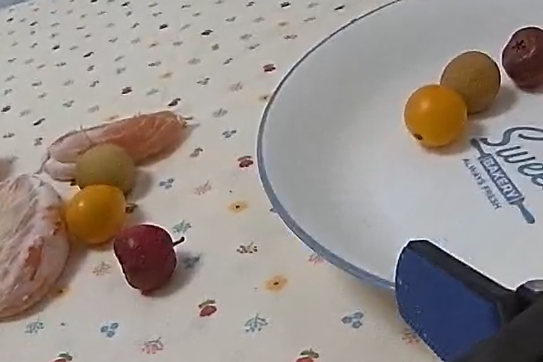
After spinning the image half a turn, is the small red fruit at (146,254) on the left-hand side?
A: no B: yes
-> A
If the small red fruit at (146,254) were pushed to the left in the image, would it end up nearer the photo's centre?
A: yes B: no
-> B
